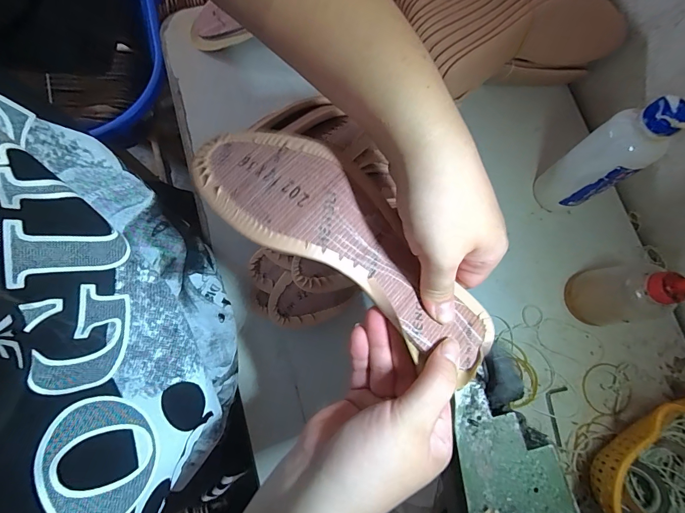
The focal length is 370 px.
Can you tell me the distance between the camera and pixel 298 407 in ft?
1.362

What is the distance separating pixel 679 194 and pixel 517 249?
6.82 inches

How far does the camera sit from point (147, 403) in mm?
204

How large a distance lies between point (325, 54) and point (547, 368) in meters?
0.412

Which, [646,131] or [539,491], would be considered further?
[646,131]

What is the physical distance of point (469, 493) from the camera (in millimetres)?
230

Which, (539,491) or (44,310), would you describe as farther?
(539,491)

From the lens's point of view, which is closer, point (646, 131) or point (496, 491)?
point (496, 491)

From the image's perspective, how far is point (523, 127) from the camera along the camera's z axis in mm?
470

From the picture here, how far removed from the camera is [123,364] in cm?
20.8

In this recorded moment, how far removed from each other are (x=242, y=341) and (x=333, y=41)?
336 millimetres

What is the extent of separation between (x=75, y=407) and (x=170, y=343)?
0.059 m

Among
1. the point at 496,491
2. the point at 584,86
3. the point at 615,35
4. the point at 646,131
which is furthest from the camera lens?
the point at 584,86

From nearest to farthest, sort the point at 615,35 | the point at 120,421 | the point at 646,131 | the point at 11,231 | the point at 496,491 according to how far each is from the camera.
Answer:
the point at 11,231 < the point at 120,421 < the point at 496,491 < the point at 646,131 < the point at 615,35

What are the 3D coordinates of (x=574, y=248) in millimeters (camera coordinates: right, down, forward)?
(288, -10, 453)

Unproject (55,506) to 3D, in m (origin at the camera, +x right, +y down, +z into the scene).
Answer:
(-0.116, 0.101, 0.148)

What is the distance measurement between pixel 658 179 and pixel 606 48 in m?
0.160

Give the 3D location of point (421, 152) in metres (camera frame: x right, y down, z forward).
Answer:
(0.039, -0.052, 0.182)

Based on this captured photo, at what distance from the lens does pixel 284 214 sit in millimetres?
220

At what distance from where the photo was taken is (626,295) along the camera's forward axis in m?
0.363

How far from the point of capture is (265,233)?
0.218m

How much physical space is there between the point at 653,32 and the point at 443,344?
413 mm

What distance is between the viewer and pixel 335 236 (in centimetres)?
22.4
